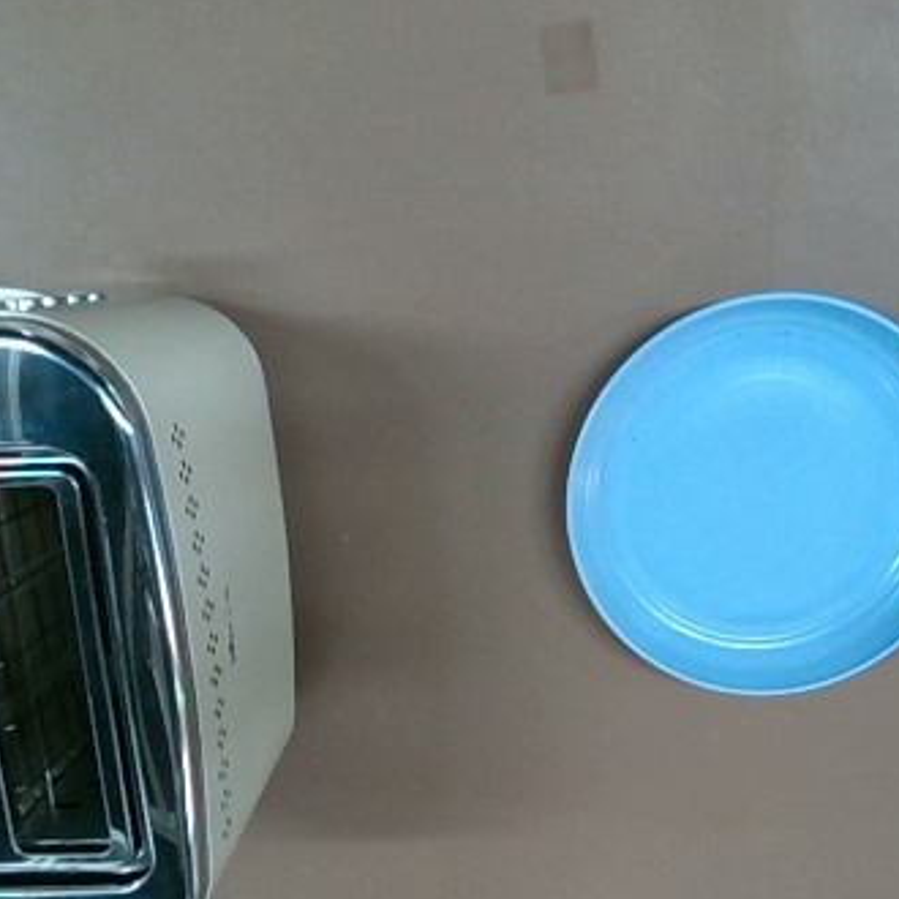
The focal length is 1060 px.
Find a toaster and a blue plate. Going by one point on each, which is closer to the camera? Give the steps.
Toaster: at (69, 453), depth ~ 34.3 cm
Blue plate: at (777, 461), depth ~ 52.0 cm
Compare the depths: 34.3 < 52.0
Closer to the camera: toaster
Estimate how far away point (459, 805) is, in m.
0.58
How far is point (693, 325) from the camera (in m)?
0.49
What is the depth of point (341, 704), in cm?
56.6
